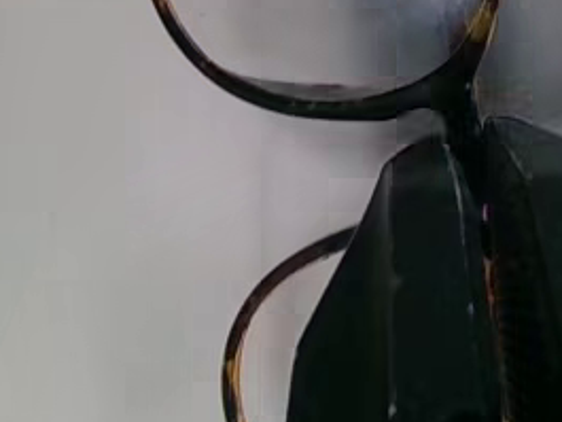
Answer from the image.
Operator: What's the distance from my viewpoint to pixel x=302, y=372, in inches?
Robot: Roughly 3in from the viewpoint.
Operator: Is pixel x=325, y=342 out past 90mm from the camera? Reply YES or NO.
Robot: NO
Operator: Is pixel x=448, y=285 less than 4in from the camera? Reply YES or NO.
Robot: YES
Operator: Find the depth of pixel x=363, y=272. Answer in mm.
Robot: The camera is 71mm from pixel x=363, y=272.
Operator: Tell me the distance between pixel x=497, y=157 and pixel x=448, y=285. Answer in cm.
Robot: I'd say 2cm.
